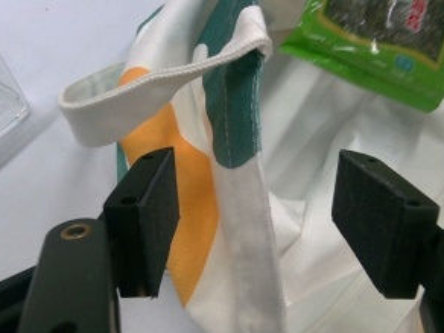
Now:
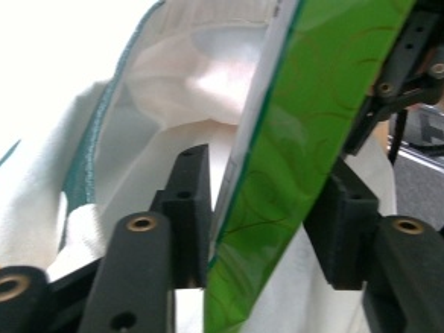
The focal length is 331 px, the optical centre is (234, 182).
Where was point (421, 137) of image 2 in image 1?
out of view
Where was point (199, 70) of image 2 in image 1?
out of view
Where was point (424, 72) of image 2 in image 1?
moved
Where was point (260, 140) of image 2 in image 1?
moved
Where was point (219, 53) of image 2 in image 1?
out of view
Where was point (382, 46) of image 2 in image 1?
moved
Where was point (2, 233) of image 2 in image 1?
[157, 58]
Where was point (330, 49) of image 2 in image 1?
out of view
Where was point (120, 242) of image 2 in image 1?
on the gripper
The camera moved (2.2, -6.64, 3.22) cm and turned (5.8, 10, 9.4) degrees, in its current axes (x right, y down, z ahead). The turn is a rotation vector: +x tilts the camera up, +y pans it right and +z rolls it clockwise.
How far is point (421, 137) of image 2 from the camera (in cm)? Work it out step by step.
Match in image 1: out of view, so can't triangulate
Estimated depth: about 155.5 cm
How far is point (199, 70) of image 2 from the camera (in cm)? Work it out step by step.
Match in image 1: out of view, so can't triangulate
Estimated depth: about 26.6 cm
